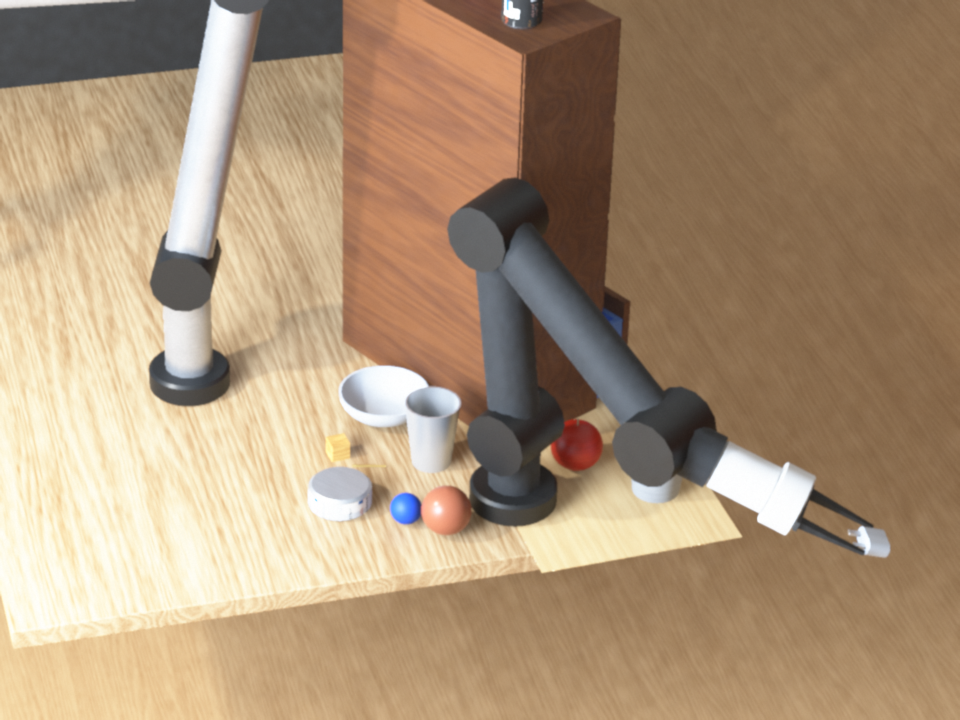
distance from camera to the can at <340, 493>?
3.83m
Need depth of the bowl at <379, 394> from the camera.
4.08m
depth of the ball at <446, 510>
3.78m
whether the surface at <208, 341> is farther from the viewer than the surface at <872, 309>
nope
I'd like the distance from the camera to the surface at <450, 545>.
3.80m
